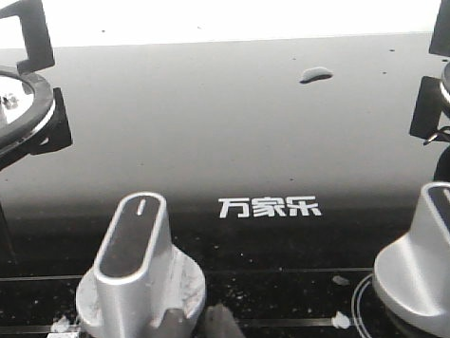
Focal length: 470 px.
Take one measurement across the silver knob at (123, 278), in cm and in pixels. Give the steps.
Physical span ≈ 3.9 cm
Endpoints: (76, 303), (179, 250)
Span in pixels = √((179 - 76)² + (303 - 250)²) = 116 px
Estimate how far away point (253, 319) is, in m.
0.167
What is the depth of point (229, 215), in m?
0.220
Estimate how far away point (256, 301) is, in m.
0.174
